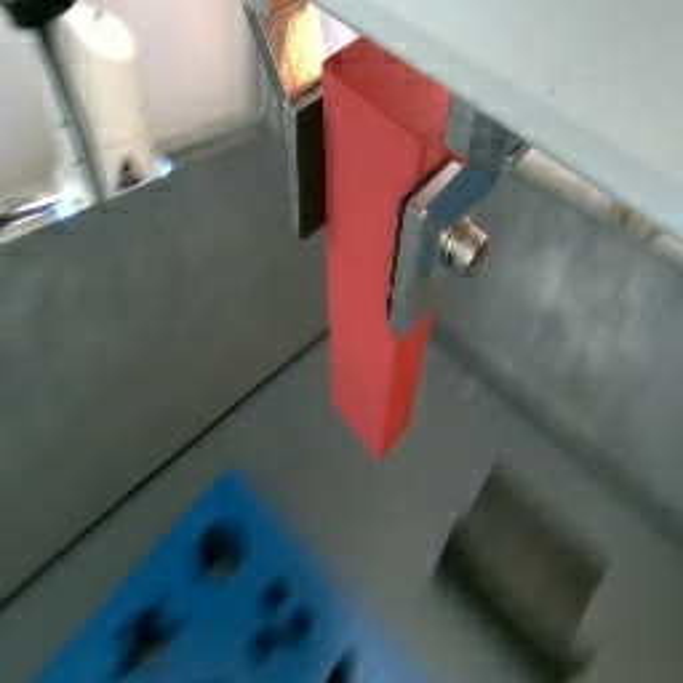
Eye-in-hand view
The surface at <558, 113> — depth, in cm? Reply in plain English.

The depth of the surface at <558, 113> is 6.5 centimetres.

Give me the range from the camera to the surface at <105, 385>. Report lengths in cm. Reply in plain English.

Along the camera's viewing axis, the surface at <105, 385> is 40.6 centimetres out.

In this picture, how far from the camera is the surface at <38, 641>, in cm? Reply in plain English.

The surface at <38, 641> is at a depth of 34.1 centimetres.

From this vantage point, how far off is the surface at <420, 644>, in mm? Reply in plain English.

The camera is separated from the surface at <420, 644> by 369 millimetres.

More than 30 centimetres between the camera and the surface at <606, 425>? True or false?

true

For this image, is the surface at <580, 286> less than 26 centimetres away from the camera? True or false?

false

